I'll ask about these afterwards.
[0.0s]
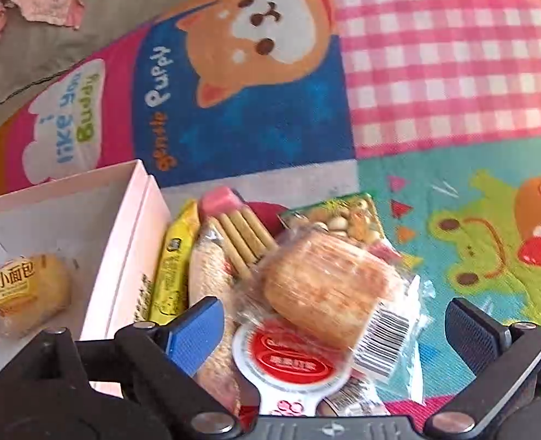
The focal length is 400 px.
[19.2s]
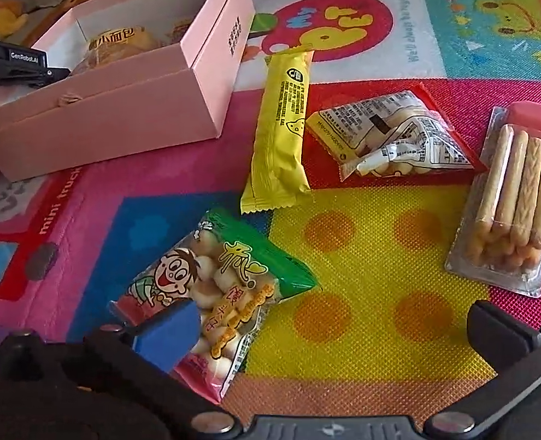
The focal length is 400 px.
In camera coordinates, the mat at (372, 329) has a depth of 154 mm.
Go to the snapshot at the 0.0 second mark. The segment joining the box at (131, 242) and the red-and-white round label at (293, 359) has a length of 127 mm.
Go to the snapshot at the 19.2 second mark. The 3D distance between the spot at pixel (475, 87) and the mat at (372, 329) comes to 174 mm.
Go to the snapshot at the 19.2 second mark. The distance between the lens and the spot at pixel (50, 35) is 337 mm.
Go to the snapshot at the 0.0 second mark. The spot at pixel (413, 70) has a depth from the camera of 300 mm.
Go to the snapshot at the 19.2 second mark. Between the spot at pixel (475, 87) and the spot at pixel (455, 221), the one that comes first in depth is the spot at pixel (455, 221).
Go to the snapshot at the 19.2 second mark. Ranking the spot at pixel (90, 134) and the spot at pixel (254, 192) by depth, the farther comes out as the spot at pixel (90, 134).
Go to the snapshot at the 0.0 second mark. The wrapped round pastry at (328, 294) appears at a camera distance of 198 mm.
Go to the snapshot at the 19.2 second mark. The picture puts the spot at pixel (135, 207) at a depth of 234 mm.
